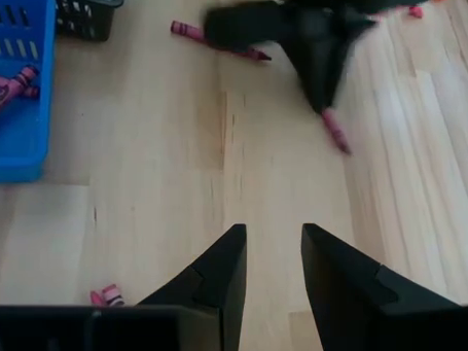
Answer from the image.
Is a rightward sweep from the image centre the one that risks meeting the magenta crayon at 13,89?
a) yes
b) no
b)

Would the test x > width / 2 evaluate to true for the magenta crayon at 13,89?
a) yes
b) no
b)

